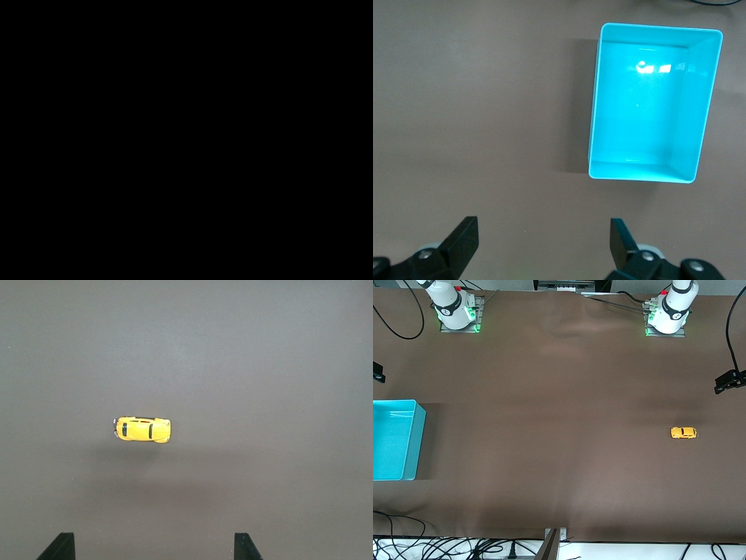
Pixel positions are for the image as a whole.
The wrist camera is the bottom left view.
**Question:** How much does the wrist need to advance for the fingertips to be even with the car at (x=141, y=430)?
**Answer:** 359 millimeters ahead.

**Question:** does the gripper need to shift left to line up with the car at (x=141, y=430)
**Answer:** yes

